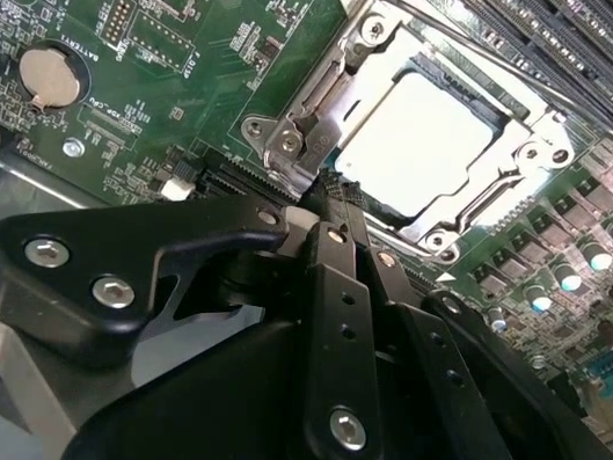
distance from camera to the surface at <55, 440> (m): 0.06
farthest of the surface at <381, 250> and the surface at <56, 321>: surface at <381, 250>
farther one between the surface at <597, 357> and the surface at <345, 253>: surface at <597, 357>
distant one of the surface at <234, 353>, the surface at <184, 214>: surface at <184, 214>
